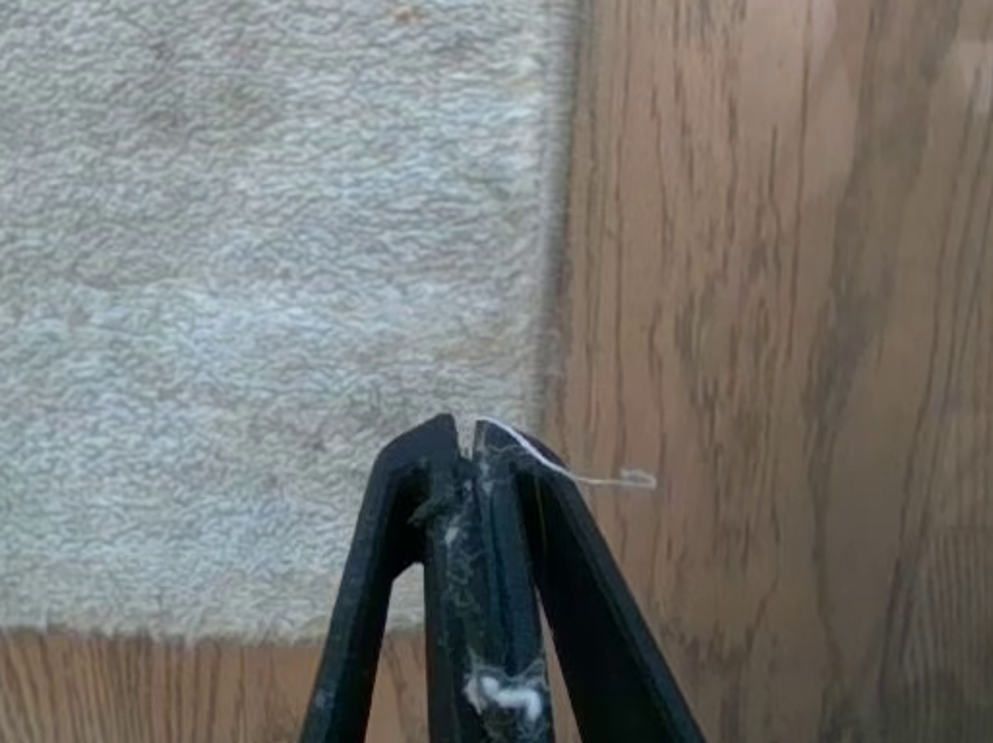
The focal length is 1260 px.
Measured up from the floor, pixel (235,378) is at 0.021 metres.
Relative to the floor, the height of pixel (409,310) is 0.018 metres.
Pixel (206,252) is 0.015 metres above the floor.
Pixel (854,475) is 0.000 metres above the floor.
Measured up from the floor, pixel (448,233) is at 0.015 metres.
